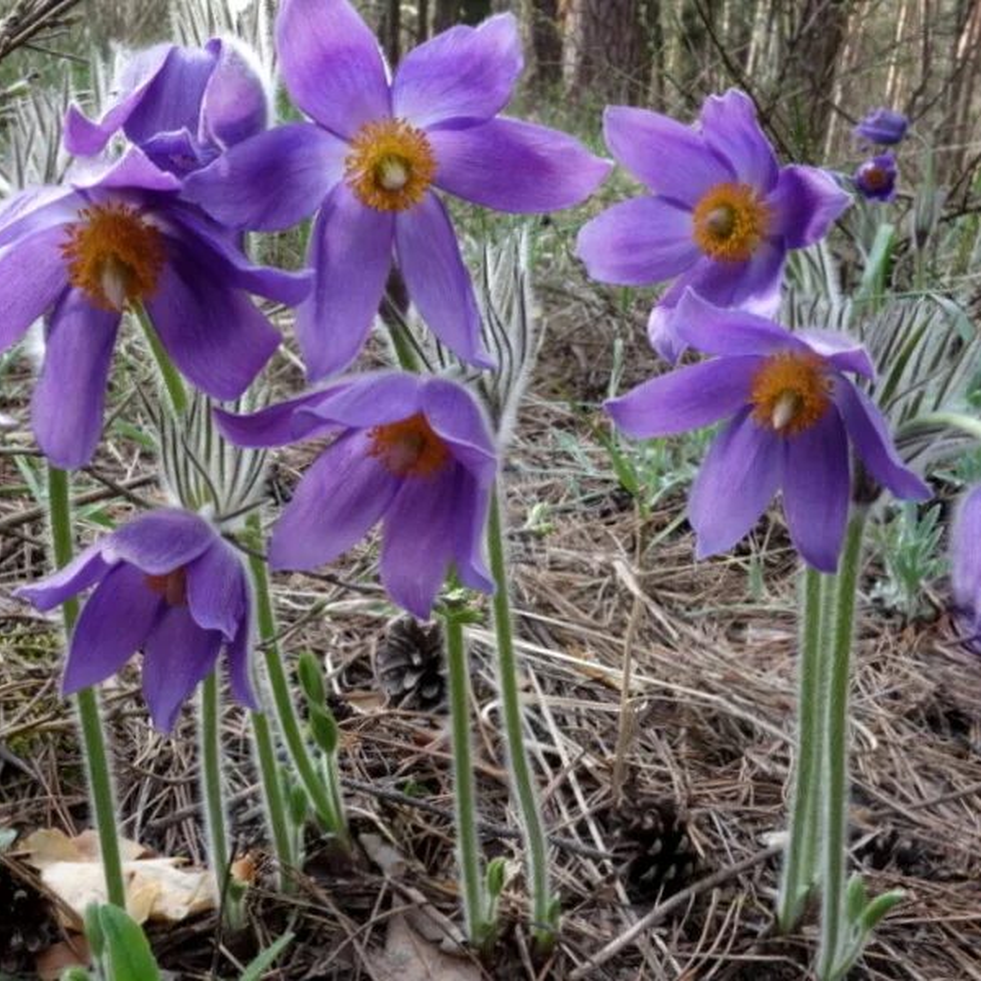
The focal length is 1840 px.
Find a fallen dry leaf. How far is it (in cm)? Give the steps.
Location: (138, 869)
Edge pixels: (20, 852), (216, 901)
Size in the image = √((216 - 20)² + (901 - 852)²) = 202 px
Real size ≈ 5.4 cm
Distance from the camera = focal length · real size / size in the image = 1840 · 5.4 / 202 = 49.2 cm
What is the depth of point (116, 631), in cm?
43.3
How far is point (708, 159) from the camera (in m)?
0.507
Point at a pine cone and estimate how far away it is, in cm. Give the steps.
Location: (654, 849)
Edge pixels: (646, 801), (664, 895)
Size in the image = √((664 - 646)² + (895 - 801)²) = 96 px
Real size ≈ 2.7 cm
Distance from the camera = focal length · real size / size in the image = 1840 · 2.7 / 96 = 51.8 cm
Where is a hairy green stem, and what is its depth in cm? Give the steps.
Location: (520, 739)
Edge pixels: (494, 491), (546, 945)
Size in the image = √((546 - 494)² + (945 - 491)²) = 457 px
Real size ≈ 11.3 cm
Distance from the camera = focal length · real size / size in the image = 1840 · 11.3 / 457 = 45.5 cm
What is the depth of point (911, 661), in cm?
64.7
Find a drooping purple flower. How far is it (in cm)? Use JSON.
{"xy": [95, 290], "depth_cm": 42.1}
